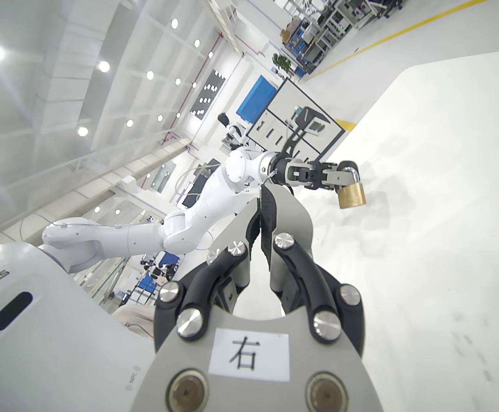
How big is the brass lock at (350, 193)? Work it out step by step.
Actual span ≈ 3.6 cm
Edges: (348, 185), (353, 206)
Span in the image = √((353 − 348)² + (206 − 185)²) = 22 px
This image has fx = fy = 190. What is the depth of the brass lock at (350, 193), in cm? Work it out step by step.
Distance from the camera = focal length × actual span ÷ span in the image = 190 × 3.6 ÷ 22 = 31.1 cm
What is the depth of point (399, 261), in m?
0.25
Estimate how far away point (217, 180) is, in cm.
56.6
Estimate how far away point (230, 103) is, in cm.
672.6
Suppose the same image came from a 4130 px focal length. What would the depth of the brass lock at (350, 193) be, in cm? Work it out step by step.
Distance from the camera = focal length × actual span ÷ span in the image = 4130 × 3.6 ÷ 22 = 675.8 cm
